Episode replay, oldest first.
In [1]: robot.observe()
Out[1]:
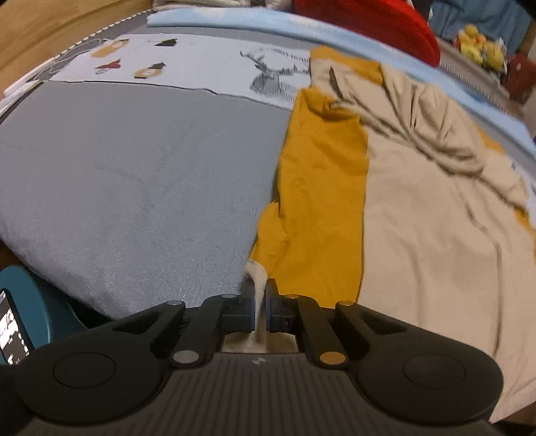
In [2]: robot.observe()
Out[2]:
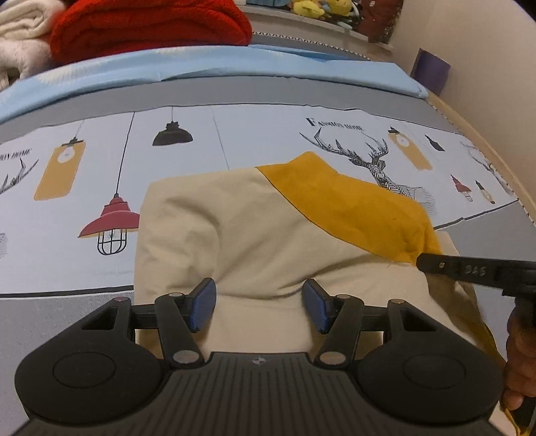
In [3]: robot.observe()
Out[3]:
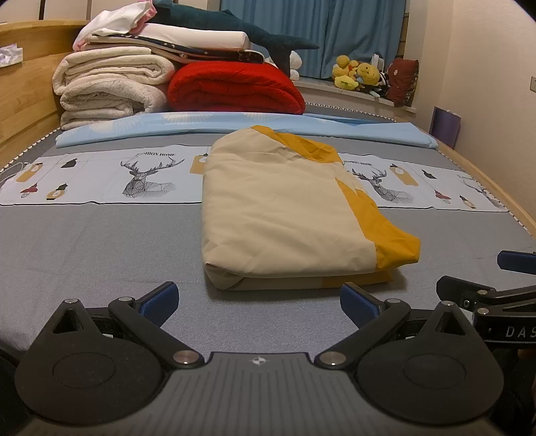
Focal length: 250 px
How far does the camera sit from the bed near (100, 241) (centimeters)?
It's 35.8 cm away.

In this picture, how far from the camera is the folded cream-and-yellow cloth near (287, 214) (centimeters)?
Around 32.8 cm.

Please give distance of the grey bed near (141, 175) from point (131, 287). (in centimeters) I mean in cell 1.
The distance is about 12.7 cm.

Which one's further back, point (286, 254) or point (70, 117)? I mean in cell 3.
Point (70, 117) sits farther back.

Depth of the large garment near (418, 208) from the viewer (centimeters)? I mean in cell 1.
Its depth is about 26.0 cm.

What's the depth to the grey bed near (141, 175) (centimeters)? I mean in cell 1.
Close to 24.6 cm.

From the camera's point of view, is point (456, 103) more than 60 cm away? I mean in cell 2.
Yes

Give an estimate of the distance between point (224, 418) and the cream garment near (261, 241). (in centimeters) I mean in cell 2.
I'd say 12.3 cm.

